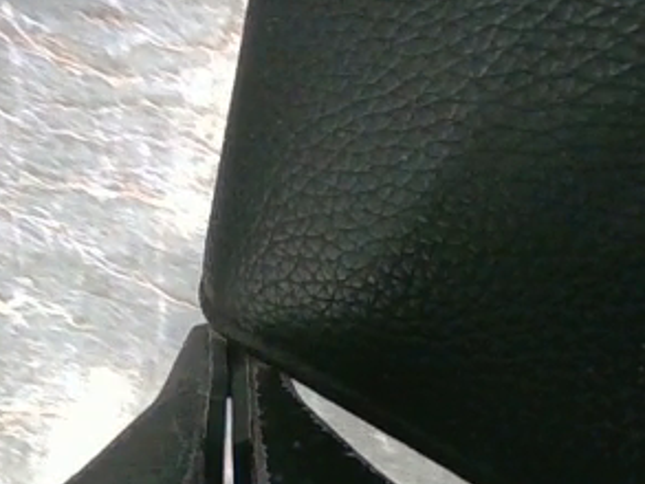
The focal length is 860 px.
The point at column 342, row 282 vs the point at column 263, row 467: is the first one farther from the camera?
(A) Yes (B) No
(A) Yes
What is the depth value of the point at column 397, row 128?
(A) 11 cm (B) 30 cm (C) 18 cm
(A) 11 cm
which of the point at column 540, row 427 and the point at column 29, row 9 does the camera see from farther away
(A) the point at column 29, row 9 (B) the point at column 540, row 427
(A) the point at column 29, row 9
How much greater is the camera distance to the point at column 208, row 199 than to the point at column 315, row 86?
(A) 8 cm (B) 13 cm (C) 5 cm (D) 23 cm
(C) 5 cm
